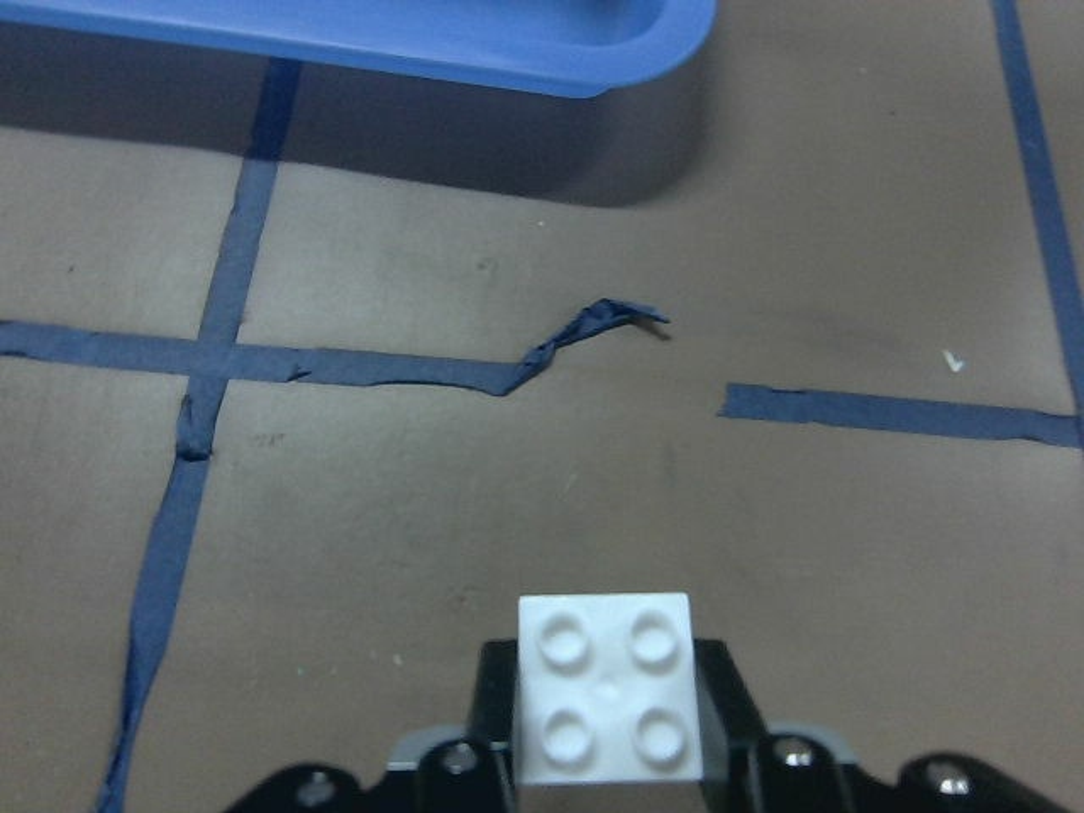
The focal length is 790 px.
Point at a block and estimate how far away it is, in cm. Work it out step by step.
Position in the image: (607, 668)
Endpoints: (605, 594), (609, 780)
Span in pixels = √((609 - 605)² + (780 - 594)²) = 186 px
Actual span ≈ 3.1 cm
Distance from the camera = focal length · actual span / span in pixels = 790 · 3.1 / 186 = 13.2 cm
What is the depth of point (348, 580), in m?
0.189
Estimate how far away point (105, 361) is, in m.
0.204
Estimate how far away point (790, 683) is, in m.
0.188
